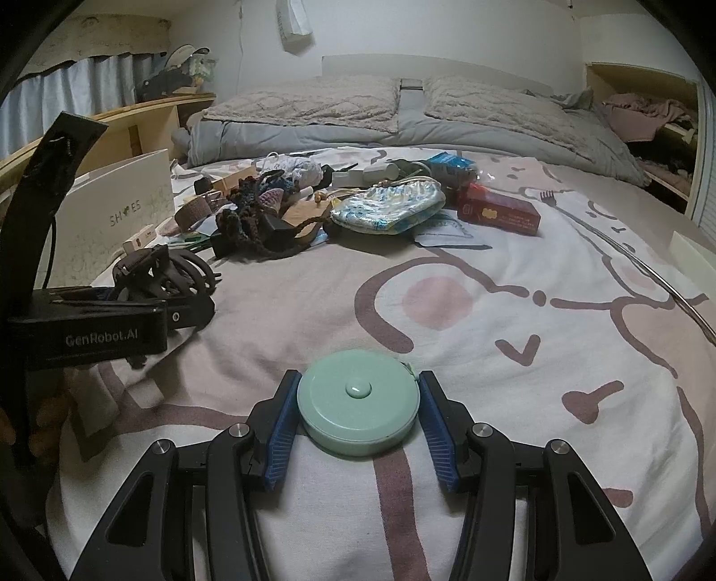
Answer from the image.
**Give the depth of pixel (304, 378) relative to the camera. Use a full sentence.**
Relative to the camera, pixel (304, 378) sits at a depth of 110 millimeters.

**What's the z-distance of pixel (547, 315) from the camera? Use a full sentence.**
In camera coordinates, pixel (547, 315) has a depth of 147 millimeters.

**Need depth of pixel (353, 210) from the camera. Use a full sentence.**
Looking through the camera, pixel (353, 210) is about 216 millimeters away.

